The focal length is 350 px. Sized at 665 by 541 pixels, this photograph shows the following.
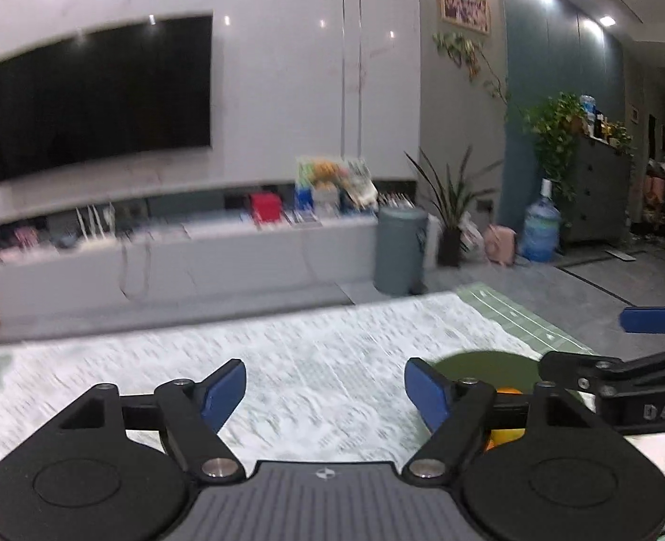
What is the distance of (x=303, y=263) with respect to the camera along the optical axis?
1.713 m

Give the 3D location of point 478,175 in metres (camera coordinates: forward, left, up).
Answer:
(2.115, -0.949, 0.624)

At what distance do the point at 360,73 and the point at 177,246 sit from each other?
4.329ft

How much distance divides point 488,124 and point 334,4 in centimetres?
126.7

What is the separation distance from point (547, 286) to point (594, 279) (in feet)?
1.722

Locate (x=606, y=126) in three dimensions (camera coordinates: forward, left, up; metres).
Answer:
(2.356, -2.554, 1.359)

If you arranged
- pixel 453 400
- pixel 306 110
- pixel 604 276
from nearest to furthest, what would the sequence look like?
pixel 453 400
pixel 306 110
pixel 604 276

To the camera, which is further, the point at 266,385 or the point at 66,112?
the point at 66,112

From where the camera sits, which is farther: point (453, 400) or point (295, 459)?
point (295, 459)

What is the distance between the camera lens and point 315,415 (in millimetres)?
403

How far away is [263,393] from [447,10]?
2.414 metres

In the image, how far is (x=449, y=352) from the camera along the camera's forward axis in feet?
1.738

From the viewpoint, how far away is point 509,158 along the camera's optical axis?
87.59 inches

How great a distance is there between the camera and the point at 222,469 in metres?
0.059

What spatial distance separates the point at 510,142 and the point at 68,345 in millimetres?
2645

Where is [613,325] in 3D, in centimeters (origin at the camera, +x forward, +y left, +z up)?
(136.5, -143.6, -26.5)

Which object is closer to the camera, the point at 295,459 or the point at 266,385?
the point at 295,459

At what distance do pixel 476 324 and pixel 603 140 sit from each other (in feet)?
9.994

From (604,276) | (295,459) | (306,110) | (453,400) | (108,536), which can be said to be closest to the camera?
(108,536)

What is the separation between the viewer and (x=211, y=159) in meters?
1.633

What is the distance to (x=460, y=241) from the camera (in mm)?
2034

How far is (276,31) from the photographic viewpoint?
1502mm

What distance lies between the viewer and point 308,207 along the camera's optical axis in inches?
72.97
